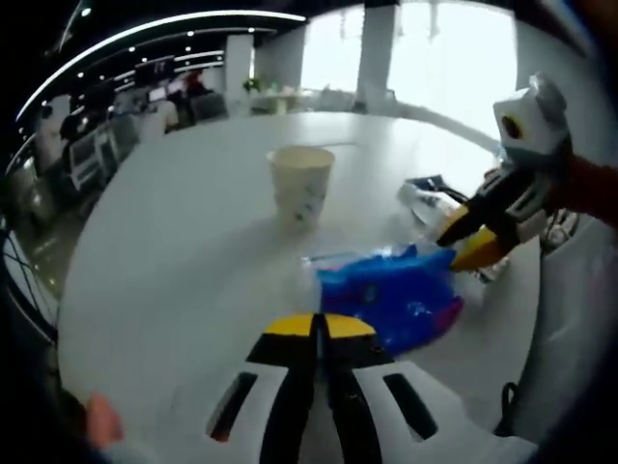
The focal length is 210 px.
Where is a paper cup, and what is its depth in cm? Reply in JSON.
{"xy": [301, 185], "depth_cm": 19.4}
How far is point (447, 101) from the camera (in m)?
1.71
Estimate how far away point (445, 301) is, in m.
0.13
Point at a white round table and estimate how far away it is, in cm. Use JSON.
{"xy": [194, 242], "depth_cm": 20.2}
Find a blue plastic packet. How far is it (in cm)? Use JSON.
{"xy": [397, 296], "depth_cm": 12.9}
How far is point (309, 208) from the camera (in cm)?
21.6
